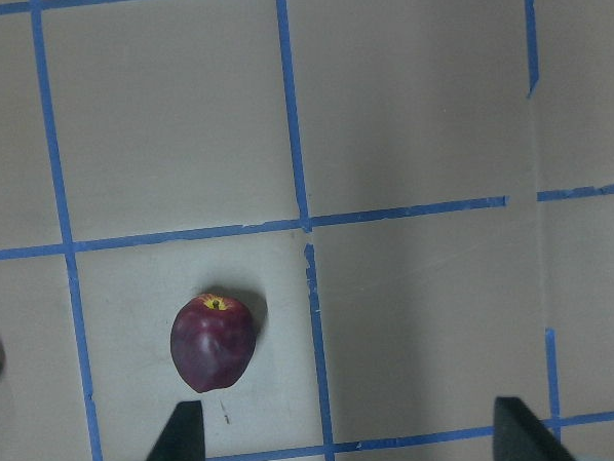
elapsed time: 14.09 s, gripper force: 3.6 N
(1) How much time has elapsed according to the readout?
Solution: The elapsed time is 14.09 s.
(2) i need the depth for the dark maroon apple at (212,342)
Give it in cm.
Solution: approximately 41.8 cm
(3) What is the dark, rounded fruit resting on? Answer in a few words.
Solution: On the pale, blue-lined surface
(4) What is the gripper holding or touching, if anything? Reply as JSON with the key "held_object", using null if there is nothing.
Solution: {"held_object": null}
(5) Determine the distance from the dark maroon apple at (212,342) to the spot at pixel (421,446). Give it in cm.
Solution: approximately 25.3 cm
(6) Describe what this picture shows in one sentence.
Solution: A dark reddish-purple, apple-like fruit sits on a pale grey surface marked with a grid of blue lines, with dark gripper tips at the bottom edge.
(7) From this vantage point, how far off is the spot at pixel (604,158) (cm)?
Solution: approximately 48.0 cm
